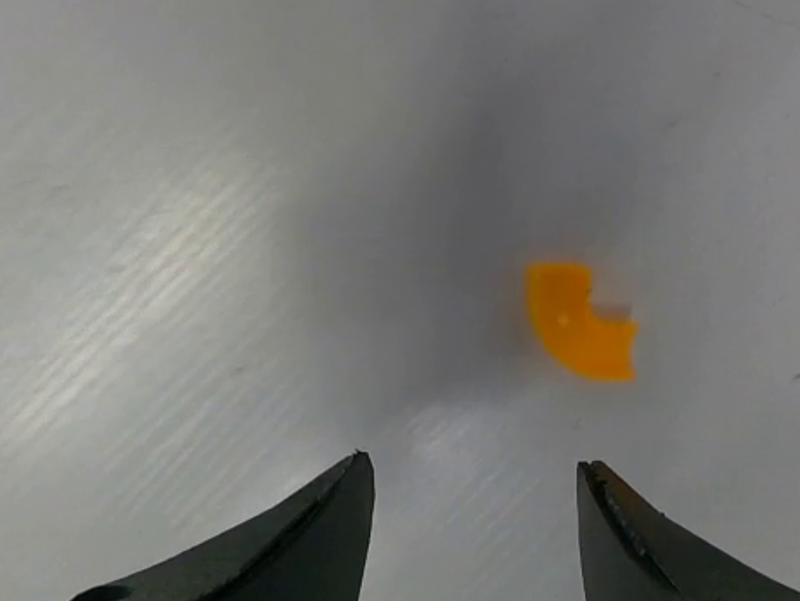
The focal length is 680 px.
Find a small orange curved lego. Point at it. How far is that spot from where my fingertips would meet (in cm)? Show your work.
Where the fingertips would meet: at (472, 469), depth ≈ 14.9 cm
Small orange curved lego: at (593, 345), depth ≈ 19.4 cm
Ahead = object depth − fingertip depth = 19.4 − 14.9 = 4.5 cm
Right of the fingertips ≈ 3.3 cm
Down from the fingertips ≈ -3.0 cm
Distance = √(ahead² + right² + down²) = √(4.5² + 3.3² + (-3.0)²) = 6.3 cm
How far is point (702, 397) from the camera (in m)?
0.21
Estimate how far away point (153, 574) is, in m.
0.08
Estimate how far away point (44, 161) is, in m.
0.15
